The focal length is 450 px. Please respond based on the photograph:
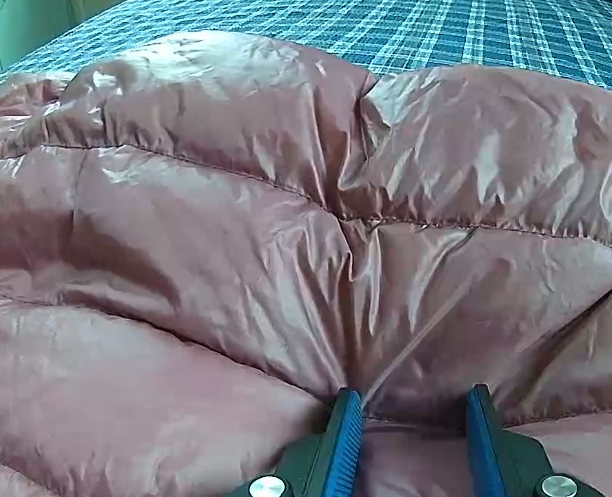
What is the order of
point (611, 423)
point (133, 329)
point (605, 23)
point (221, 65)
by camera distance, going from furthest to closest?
point (605, 23) → point (221, 65) → point (133, 329) → point (611, 423)

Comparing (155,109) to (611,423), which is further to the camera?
(155,109)

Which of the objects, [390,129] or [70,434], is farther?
[390,129]

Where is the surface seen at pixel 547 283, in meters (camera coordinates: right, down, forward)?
(0.071, 0.010, 0.120)

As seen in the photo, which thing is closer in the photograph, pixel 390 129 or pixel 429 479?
pixel 429 479

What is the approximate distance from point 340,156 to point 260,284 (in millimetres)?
52

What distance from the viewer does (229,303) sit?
0.443 feet

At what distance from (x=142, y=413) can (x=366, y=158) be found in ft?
0.36

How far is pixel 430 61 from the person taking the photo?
0.33 metres

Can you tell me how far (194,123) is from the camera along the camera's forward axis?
0.16 m

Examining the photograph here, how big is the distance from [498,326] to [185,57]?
0.557 ft

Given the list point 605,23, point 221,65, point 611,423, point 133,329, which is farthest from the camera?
point 605,23

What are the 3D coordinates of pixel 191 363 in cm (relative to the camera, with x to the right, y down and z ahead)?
(-3.5, 3.3, 12.9)

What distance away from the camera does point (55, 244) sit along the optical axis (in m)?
0.15

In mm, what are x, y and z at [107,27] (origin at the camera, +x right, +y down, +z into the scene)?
(-299, -310, 545)

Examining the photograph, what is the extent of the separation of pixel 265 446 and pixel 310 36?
371 mm

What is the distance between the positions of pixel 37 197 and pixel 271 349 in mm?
117

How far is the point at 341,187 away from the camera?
0.15 meters

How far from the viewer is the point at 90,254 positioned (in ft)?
0.49

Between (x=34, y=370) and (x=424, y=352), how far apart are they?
4.77 inches

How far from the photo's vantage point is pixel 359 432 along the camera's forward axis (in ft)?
0.37

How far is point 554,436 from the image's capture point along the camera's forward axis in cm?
9.9

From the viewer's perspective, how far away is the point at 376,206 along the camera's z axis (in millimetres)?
145
